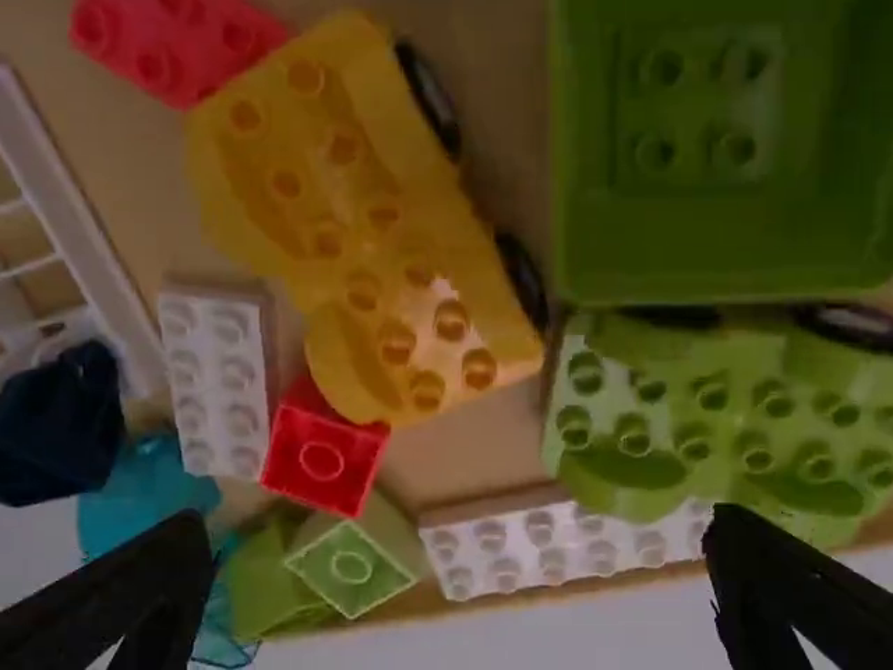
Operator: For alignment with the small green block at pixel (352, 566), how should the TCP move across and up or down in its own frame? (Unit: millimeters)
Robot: 35 left, then 71 down
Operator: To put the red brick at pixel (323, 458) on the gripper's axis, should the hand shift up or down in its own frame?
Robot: down
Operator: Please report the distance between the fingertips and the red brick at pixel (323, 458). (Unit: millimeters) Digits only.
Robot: 77
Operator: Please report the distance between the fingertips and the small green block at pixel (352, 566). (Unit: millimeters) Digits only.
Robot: 97
